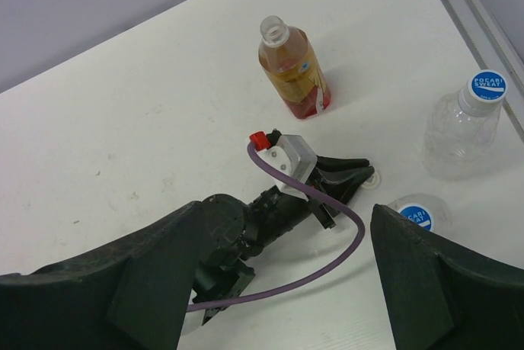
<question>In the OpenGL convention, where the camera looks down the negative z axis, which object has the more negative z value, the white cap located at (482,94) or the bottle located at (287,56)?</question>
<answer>the bottle</answer>
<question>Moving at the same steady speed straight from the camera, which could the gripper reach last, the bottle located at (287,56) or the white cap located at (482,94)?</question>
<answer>the bottle</answer>
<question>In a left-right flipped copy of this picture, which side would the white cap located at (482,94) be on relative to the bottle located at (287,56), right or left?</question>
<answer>left</answer>
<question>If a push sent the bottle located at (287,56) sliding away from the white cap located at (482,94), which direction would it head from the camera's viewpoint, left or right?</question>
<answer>left</answer>
